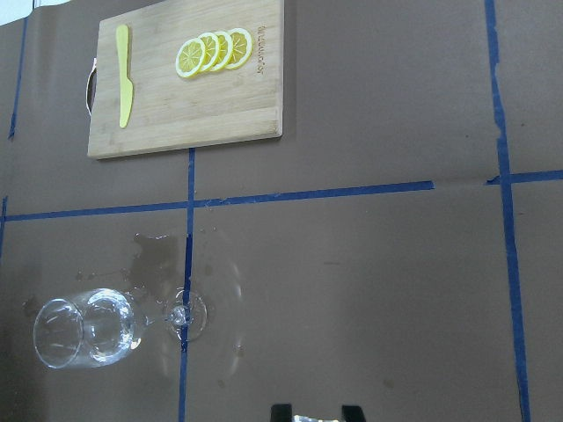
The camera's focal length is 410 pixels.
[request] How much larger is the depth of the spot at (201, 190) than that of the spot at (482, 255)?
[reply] 147 mm.
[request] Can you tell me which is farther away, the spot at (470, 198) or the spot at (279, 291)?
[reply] The spot at (279, 291).
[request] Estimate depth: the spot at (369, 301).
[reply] 464 mm.
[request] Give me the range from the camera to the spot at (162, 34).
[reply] 625 mm.
